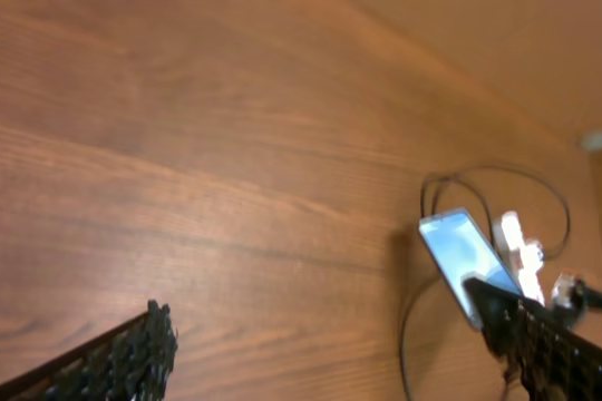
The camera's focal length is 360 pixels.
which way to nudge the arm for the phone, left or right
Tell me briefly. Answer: Right, no doubt.
